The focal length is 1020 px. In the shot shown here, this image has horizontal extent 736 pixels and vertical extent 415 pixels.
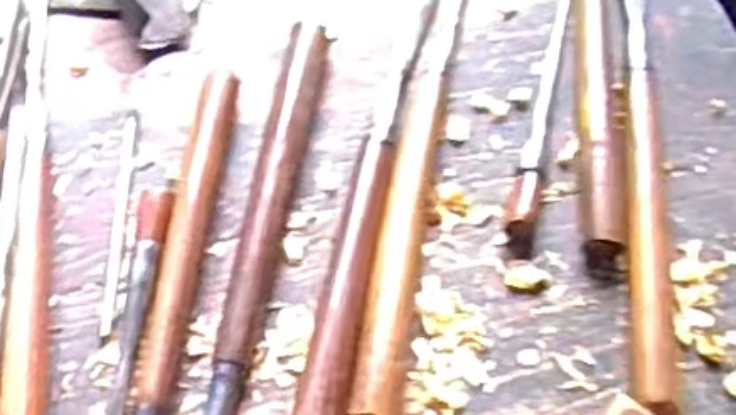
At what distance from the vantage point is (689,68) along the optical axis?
47.7 centimetres

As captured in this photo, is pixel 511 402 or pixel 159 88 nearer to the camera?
pixel 511 402

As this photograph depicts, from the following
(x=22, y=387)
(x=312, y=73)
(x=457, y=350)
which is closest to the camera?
(x=22, y=387)

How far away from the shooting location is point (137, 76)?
1.465 feet

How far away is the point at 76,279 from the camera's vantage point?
15.45 inches

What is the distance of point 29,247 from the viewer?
0.388 metres

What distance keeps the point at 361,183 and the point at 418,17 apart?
0.332 ft

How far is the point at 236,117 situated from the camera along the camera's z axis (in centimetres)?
44.0

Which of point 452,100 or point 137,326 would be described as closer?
point 137,326

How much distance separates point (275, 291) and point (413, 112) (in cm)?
9.9

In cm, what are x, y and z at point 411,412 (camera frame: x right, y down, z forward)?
(1.6, 7.5, 37.9)

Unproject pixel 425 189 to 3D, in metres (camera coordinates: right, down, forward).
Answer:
(0.023, -0.007, 0.421)

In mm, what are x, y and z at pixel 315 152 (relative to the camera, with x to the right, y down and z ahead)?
(-22, -23, 433)

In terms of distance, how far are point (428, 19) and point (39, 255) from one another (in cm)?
20.8

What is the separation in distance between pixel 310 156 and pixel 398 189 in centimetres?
4.4

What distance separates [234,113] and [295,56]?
3.7 centimetres

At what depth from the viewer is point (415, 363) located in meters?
0.387

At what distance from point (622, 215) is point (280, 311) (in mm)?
143

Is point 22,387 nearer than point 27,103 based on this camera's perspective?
Yes

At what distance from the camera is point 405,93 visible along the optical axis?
44.6 centimetres

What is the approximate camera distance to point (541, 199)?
43.3cm

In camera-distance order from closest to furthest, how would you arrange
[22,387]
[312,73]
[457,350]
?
[22,387]
[457,350]
[312,73]

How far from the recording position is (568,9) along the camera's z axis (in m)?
0.481
